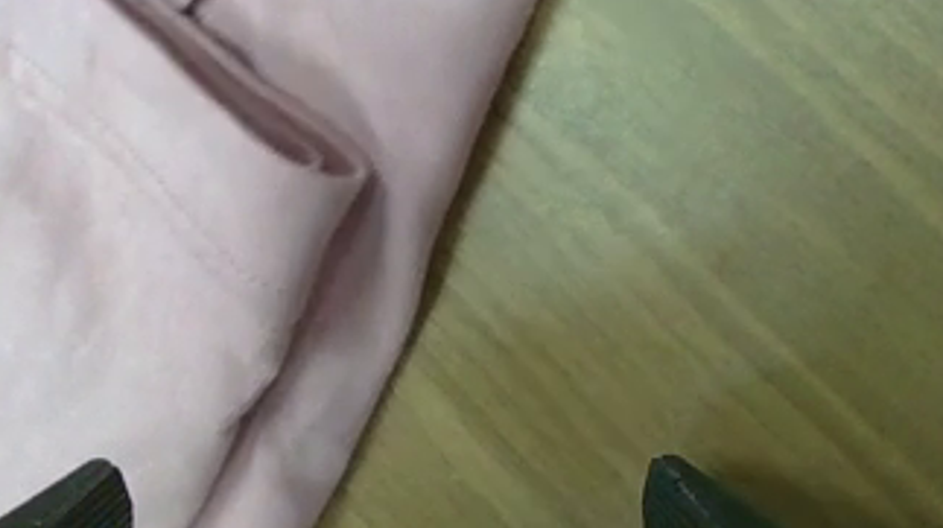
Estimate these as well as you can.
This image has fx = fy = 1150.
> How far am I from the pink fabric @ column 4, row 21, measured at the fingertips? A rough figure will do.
11cm
